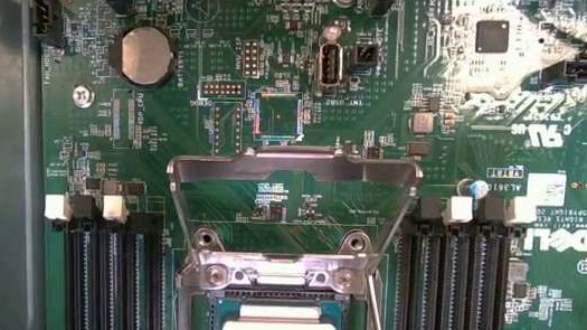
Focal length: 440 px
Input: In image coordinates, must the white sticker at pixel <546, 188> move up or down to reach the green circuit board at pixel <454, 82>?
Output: up
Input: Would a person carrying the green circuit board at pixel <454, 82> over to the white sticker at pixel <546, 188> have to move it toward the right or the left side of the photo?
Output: right
